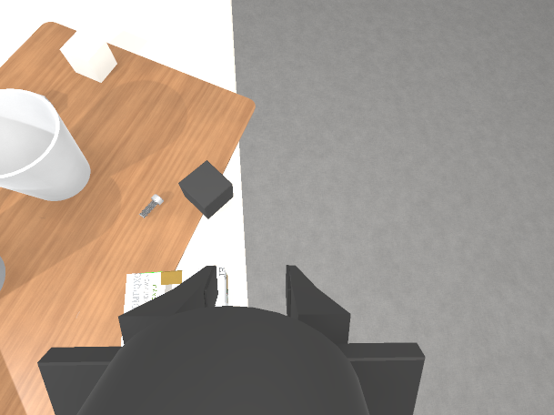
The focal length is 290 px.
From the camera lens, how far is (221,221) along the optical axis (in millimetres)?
335

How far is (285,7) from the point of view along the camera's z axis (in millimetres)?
1774

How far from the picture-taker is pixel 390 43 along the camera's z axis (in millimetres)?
1784

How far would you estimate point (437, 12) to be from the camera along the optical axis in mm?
1935

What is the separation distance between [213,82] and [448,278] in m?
1.372

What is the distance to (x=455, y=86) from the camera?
68.04 inches

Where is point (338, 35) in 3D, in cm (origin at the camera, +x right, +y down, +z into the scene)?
(37.8, -105.3, 175.3)

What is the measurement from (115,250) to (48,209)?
8.6cm

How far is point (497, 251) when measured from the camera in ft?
4.593

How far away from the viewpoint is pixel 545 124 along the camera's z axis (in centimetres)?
171.7

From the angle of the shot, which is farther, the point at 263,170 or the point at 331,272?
the point at 263,170

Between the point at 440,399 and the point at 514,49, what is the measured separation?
2.187 meters

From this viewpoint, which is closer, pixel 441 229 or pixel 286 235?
pixel 286 235

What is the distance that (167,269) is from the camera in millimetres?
309

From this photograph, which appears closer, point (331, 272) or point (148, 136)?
point (148, 136)

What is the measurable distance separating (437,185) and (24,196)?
1610mm

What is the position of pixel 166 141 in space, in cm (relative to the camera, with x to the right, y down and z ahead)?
(-13.5, -8.1, 35.7)

